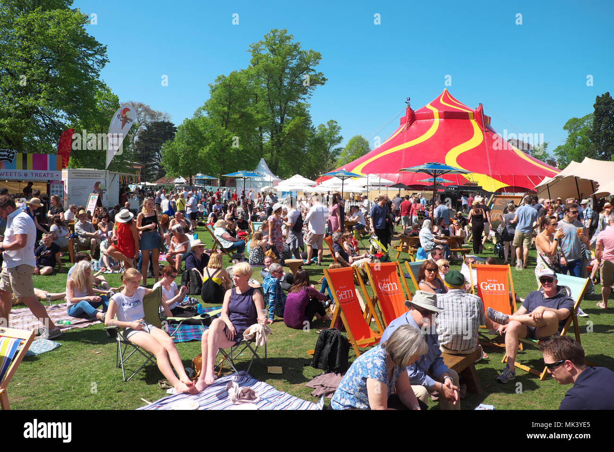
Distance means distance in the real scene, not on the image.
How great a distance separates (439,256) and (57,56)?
2519 cm

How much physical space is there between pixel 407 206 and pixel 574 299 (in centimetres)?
1211

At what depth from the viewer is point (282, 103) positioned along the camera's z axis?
3728cm

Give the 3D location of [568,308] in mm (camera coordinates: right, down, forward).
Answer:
(3070, 966, 4793)

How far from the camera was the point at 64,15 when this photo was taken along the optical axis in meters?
23.0

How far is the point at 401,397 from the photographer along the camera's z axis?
3066 millimetres

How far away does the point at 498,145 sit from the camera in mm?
26172

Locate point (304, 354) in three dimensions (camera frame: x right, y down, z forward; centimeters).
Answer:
(-3, 160, 510)

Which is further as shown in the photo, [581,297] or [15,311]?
[15,311]

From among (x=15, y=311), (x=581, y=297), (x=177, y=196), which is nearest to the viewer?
(x=581, y=297)

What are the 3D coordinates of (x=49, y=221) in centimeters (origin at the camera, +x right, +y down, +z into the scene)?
(-770, -13, 1221)

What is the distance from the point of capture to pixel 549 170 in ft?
82.4

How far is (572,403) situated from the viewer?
2.49 metres

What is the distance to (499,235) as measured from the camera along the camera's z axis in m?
12.1

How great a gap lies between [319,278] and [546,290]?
4.88 meters

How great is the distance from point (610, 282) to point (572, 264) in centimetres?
65

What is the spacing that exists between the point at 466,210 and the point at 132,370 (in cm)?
2192

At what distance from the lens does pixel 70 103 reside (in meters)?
23.8

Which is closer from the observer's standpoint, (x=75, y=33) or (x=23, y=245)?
(x=23, y=245)

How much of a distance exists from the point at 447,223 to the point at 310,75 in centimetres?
2709

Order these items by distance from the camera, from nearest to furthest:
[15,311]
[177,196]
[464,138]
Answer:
[15,311]
[177,196]
[464,138]

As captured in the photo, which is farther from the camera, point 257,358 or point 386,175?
point 386,175
